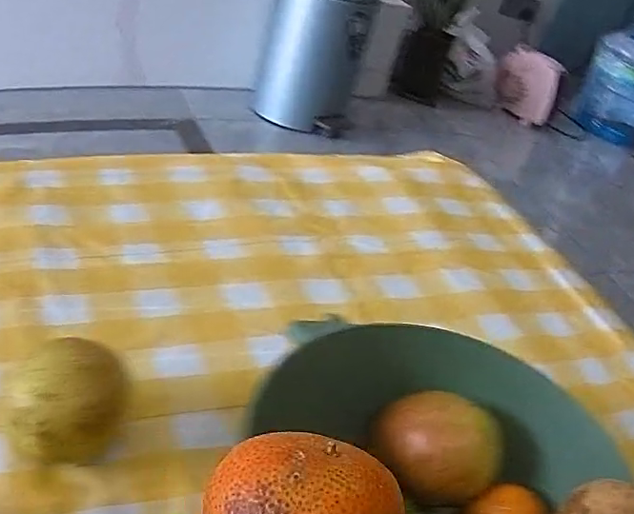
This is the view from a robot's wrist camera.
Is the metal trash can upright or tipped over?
The metal trash can is standing upright.
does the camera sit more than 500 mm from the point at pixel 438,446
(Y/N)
N.
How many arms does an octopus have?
An octopus has eight arms.
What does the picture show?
It shows a yellow-and-white checked tablecloth with fruit and a green bowl on it, with a metal bin and other household items on the floor behind.
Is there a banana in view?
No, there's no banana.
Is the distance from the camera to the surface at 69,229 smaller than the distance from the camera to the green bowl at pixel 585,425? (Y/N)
N.
